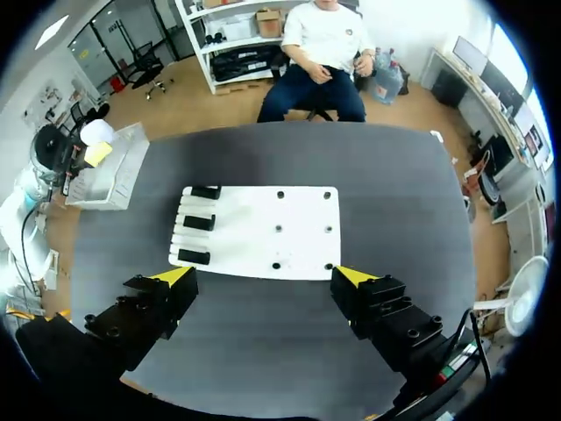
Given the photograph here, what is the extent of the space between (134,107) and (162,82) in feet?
2.00

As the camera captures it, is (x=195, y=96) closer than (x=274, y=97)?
No

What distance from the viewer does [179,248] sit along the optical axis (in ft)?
1.00

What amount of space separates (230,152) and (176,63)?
153.84 inches

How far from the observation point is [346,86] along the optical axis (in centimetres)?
71.9

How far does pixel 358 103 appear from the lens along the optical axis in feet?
2.30

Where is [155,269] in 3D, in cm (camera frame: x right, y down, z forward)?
(-22.7, 12.9, 30.1)

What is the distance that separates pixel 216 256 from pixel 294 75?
2.901ft

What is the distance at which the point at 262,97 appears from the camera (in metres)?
1.60

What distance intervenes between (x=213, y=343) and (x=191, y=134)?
473 millimetres

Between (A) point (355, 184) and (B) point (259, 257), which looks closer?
(B) point (259, 257)

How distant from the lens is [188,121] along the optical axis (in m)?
1.62

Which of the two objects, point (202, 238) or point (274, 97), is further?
point (274, 97)

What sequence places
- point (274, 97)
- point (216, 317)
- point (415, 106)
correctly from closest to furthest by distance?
1. point (216, 317)
2. point (274, 97)
3. point (415, 106)

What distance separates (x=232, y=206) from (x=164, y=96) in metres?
2.67

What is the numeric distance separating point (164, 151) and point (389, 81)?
6.158 feet

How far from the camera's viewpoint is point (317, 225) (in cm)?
29.5

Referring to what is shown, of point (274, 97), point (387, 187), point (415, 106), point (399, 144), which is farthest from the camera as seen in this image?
point (415, 106)

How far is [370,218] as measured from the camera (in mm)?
293

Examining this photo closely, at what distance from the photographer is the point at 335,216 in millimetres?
297

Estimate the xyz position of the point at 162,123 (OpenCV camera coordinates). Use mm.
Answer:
(-1215, -918, 1698)

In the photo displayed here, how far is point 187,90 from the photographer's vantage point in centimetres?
191.0

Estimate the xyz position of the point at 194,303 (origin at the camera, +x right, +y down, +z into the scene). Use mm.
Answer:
(-132, 172, 271)
